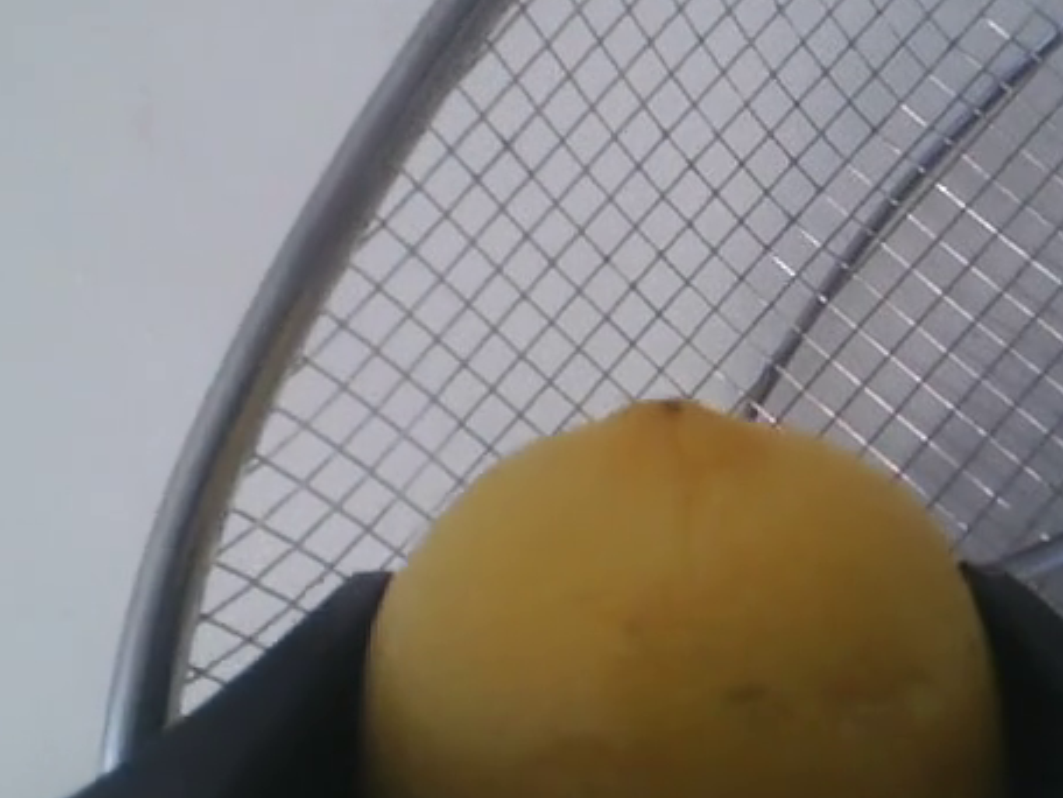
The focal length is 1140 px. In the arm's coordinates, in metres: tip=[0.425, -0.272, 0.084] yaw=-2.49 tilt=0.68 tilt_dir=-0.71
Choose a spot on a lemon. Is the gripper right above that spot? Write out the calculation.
Lemon: pixel (684, 701)
Spot straight below the gripper: (682, 653)
Error right in the image ≈ 0.006 m
Error up in the image ≈ -0.005 m
Image right, in the arm's axes = (cos(yaw), sin(yaw)) = (cos(-2.49), sin(-2.49)) = (-0.795, -0.606)
Image up, in the arm's axes = (-sin(yaw), cos(yaw)) = (0.606, -0.795)
Move = error right × image right + error up × image up = 0.006 × (-0.795, -0.606) + (-0.005) × (0.606, -0.795) = (-0.008, 0.000) m
New position = tip + move = (0.425, -0.272) + (-0.008, 0.000) = (0.417, -0.272) m
Length of the move = √((-0.008)² + 0.000²) = 0.008 m
Lined up (within 0.02 m)? 0.008 < 0.02, so yes
